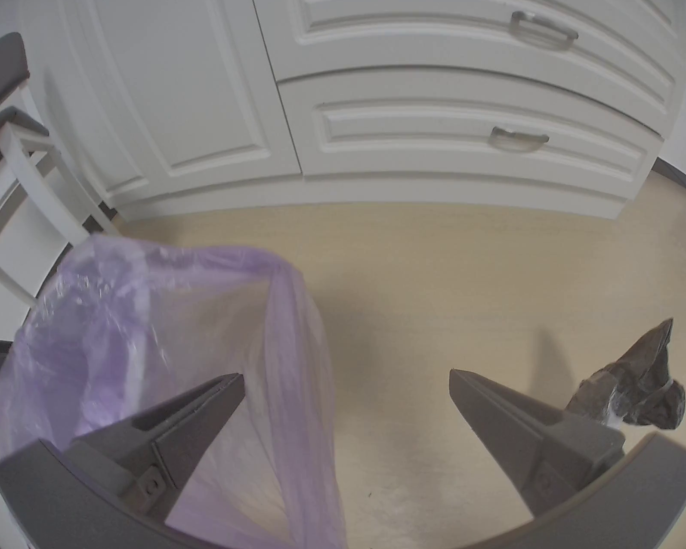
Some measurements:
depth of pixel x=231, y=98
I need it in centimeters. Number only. 29.4
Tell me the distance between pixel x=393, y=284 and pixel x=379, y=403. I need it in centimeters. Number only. 17.4
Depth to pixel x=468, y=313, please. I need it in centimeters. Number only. 29.7
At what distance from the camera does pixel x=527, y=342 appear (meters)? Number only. 0.255
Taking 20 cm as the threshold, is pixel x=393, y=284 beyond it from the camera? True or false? true
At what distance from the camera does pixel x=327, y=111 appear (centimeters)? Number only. 30.9
